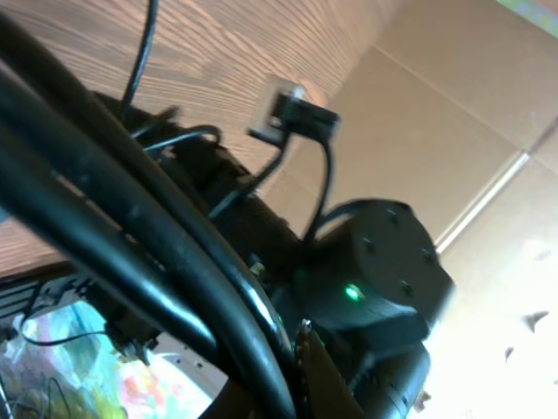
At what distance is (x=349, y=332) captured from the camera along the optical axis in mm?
214

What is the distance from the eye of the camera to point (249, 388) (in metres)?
0.062

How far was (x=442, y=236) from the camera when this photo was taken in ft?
2.968

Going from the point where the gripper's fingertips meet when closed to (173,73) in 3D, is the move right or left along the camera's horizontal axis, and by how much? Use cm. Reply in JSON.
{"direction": "left", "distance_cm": 12.4}

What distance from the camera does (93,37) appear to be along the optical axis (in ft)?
1.088

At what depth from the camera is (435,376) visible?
950mm

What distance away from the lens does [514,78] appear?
0.813 meters

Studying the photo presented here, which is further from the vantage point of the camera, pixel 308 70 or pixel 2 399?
pixel 2 399

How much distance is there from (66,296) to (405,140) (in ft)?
2.538

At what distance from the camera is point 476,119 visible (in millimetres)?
850

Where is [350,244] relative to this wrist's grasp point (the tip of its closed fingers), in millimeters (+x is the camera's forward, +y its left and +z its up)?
(83, -32, 17)

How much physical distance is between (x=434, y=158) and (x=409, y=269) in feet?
2.590

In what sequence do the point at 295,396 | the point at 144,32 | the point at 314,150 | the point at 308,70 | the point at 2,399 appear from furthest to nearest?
the point at 2,399 > the point at 314,150 > the point at 308,70 > the point at 144,32 > the point at 295,396

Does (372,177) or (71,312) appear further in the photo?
(71,312)

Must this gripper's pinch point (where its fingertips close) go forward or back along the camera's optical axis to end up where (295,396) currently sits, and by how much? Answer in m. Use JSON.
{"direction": "back", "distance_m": 0.027}

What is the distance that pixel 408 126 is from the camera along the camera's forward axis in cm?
91.0

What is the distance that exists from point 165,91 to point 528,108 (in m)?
0.778

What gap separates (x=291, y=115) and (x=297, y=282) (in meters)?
0.098

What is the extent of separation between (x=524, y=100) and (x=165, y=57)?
0.780m

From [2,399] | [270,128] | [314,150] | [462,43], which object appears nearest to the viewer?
[270,128]

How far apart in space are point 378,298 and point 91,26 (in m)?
0.320

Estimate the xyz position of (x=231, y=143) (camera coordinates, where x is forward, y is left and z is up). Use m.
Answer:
(0.679, 0.083, 0.117)

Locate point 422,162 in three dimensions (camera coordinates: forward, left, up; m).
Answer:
(0.906, -0.349, 0.115)

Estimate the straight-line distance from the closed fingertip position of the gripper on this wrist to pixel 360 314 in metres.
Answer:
0.104

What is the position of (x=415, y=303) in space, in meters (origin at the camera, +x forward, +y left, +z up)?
(0.176, -0.065, -0.044)

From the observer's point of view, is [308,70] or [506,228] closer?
[308,70]

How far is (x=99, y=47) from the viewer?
1.124 feet
